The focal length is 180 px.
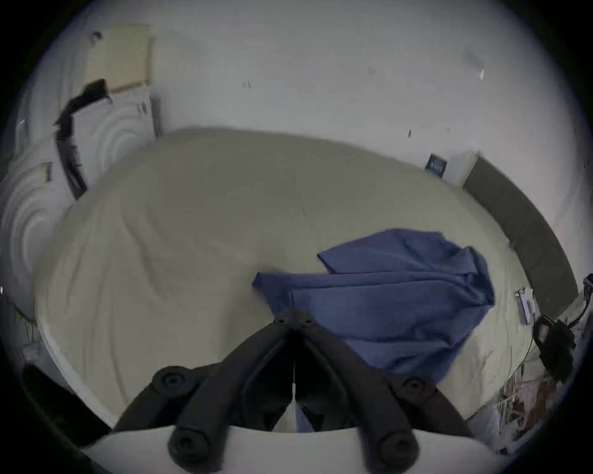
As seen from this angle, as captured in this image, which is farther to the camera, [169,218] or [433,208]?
[433,208]

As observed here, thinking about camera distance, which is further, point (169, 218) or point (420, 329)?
point (169, 218)

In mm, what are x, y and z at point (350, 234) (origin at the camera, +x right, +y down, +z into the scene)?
(94, -6, 299)

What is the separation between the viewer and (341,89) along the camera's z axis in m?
0.663

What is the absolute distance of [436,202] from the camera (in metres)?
0.494

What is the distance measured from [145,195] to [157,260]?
210mm

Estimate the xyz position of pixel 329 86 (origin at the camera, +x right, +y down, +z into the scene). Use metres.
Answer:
(0.165, -0.763, 0.657)

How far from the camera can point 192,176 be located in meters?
0.360

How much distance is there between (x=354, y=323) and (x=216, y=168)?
0.448 m

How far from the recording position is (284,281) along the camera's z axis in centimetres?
21.6

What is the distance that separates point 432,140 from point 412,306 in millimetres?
1114

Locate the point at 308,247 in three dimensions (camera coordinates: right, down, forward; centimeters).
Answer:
(1.8, 1.4, 26.5)

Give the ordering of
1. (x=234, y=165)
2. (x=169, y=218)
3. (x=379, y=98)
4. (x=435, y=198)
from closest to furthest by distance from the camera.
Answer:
(x=169, y=218) < (x=234, y=165) < (x=435, y=198) < (x=379, y=98)

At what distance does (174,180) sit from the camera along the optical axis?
0.340m

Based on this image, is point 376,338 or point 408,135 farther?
point 408,135

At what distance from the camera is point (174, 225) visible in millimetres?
253

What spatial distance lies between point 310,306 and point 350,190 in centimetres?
31.4

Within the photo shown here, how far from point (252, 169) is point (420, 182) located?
659 mm

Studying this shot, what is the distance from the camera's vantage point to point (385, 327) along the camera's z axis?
0.177 m

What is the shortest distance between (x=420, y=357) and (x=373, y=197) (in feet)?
1.194

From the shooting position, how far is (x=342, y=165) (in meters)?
0.521

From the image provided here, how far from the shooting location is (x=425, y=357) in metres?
0.140

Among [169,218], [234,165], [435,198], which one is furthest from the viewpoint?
[435,198]
